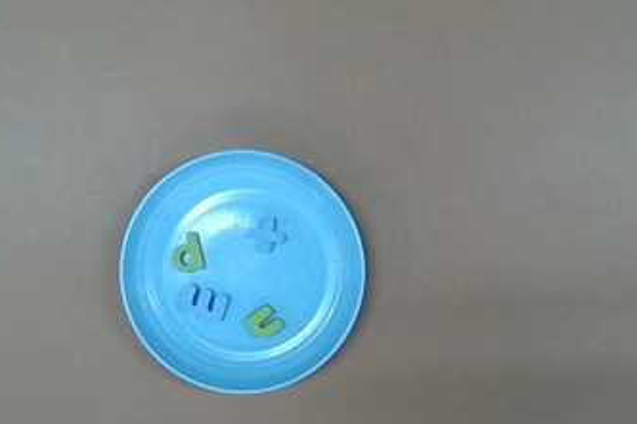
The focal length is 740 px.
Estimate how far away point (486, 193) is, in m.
0.635
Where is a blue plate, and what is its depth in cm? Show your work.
Location: (320, 262)
Endpoints: (119, 272), (366, 272)
Span in the image = 366 - 119 = 247 px
Real span: about 20.1 cm
Distance = focal length * real span / span in the image = 740 * 20.1 / 247 = 60.2 cm
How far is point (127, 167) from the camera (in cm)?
62.1
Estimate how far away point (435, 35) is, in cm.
62.7
